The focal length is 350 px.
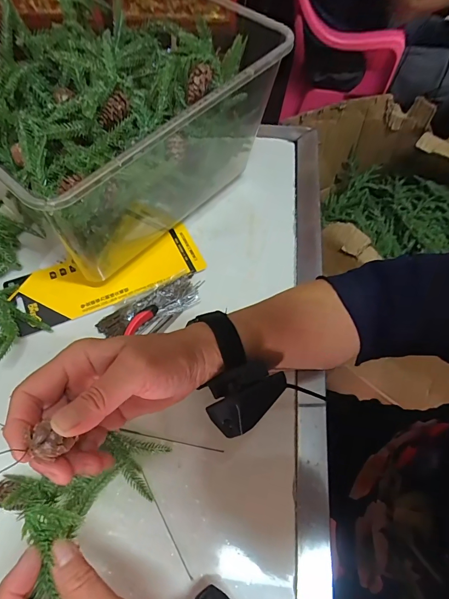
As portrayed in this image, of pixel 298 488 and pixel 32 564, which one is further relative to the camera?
pixel 298 488

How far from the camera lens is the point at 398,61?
4.131ft

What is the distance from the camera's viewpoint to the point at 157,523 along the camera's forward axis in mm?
266

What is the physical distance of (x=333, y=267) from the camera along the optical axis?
84.7cm

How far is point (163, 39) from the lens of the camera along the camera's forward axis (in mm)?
474

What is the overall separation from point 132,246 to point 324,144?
35.74 inches

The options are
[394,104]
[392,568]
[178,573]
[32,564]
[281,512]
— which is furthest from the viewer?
[394,104]

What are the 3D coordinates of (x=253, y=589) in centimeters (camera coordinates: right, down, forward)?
(2.4, 23.8, 24.8)

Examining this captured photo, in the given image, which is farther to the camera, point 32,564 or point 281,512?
point 281,512

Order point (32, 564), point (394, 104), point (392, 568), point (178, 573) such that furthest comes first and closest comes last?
point (394, 104) > point (392, 568) > point (178, 573) > point (32, 564)

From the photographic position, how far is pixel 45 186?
1.033 feet

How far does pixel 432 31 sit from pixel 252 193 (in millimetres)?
1115

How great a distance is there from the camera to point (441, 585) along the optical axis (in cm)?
26.8

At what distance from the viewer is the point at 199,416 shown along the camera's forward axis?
321mm

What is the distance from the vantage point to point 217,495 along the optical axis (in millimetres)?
285

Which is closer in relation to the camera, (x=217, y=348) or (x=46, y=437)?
(x=46, y=437)

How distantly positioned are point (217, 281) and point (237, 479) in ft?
0.708

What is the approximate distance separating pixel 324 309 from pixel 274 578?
0.233m

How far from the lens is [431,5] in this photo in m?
1.159

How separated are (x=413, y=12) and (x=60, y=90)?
1.146m

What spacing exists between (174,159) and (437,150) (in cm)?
88.6

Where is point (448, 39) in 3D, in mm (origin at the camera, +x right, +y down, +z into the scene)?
(645, -741, 1304)

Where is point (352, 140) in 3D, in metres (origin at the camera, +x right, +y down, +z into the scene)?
(0.346, -0.425, 1.145)
